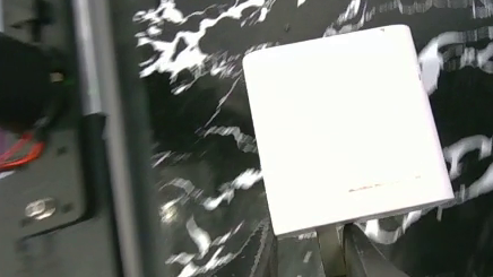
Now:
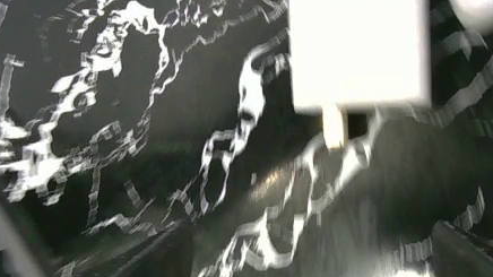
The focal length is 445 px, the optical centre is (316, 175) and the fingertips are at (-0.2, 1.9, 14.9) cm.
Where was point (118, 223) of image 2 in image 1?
[236, 136]
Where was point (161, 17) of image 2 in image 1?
out of view
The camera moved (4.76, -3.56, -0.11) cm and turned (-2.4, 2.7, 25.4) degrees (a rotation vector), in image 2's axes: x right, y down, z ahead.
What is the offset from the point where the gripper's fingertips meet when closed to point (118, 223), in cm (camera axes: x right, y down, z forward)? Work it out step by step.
Same point in image 1: (236, 136)
Lens distortion: small
With the camera's turn undone = (236, 136) rotated by (2.4, -2.7, -25.4) degrees = (201, 161)
Disparity in x = 201 - 118 = 83 px
Pixels from centre = 201 - 316 = -115 px
Depth = (focal length * move right - pixels from centre * move ahead) / disparity = (445 * 4.76 - (-115) * (-0.11)) / 83 = (2118.2 - 12.65) / 83 = 2105.55 / 83 = 25.4 cm
Right of the camera = (x - centre x) * depth / focal length = (118 - 316) * 25.4 / 445 = -11.3 cm
Down from the camera = (y - centre y) * depth / focal length = (223 - 175) * 25.4 / 445 = 2.7 cm
From the fingertips = (right, down, depth) - fingertips = (-11.3, 2.7, 25.4) - (-0.2, 1.9, 14.9) = (-11.1, 0.8, 10.5) cm
Between the fingers? no
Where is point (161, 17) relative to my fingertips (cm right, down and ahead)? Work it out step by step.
Same point in image 1: out of view, so can't triangulate
Depth ~ 23.6 cm
Right of the camera = (x - centre x) * depth / focal length = (161 - 316) * 23.6 / 445 = -8.2 cm
Down from the camera = (y - centre y) * depth / focal length = (17 - 175) * 23.6 / 445 = -8.4 cm
From the fingertips = (right, down, depth) - fingertips = (-8.2, -8.4, 23.6) - (-0.2, 1.9, 14.9) = (-8.0, -10.3, 8.7) cm
Between the fingers? no
